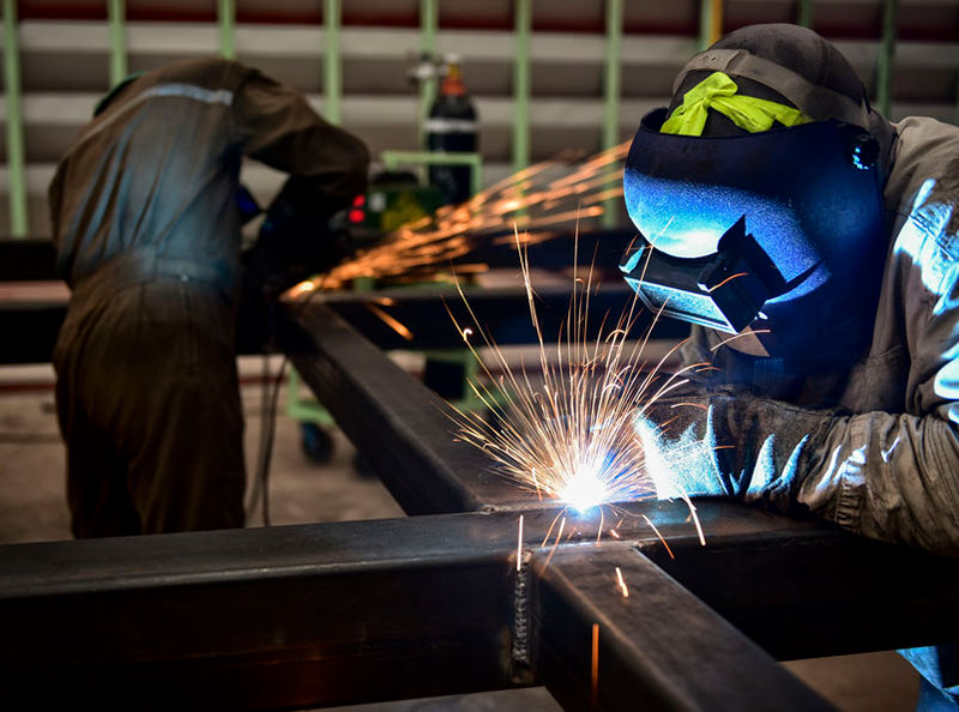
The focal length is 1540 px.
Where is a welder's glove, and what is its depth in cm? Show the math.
Pixel: (729, 444)
Edge pixels: (640, 439), (815, 451)
Span in the image = √((815 − 640)² + (451 − 439)²) = 175 px
Physical span ≈ 20.1 cm
Distance = focal length × physical span / span in the image = 1540 × 20.1 / 175 = 176.9 cm
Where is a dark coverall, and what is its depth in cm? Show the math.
Pixel: (168, 289)
Edge pixels: (118, 534), (215, 62)
Span in the image = √((215 − 118)² + (534 − 62)²) = 482 px
Physical span ≈ 86.8 cm
Distance = focal length × physical span / span in the image = 1540 × 86.8 / 482 = 277.3 cm
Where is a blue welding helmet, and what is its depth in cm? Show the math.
Pixel: (763, 215)
Edge pixels: (717, 44), (798, 356)
Span in the image = √((798 − 717)² + (356 − 44)²) = 322 px
Physical span ≈ 37.0 cm
Distance = focal length × physical span / span in the image = 1540 × 37.0 / 322 = 177.0 cm
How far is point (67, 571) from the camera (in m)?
1.55
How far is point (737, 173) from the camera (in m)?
1.74
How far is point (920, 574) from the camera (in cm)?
171.3
